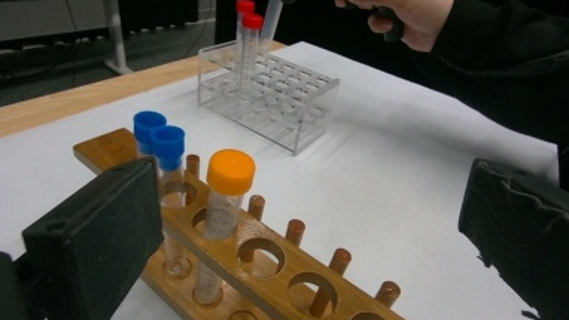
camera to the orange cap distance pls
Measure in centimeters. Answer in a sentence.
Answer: The orange cap has a depth from the camera of 14 centimeters.
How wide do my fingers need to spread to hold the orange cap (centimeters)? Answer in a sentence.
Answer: The orange cap measures 2 centimeters across.
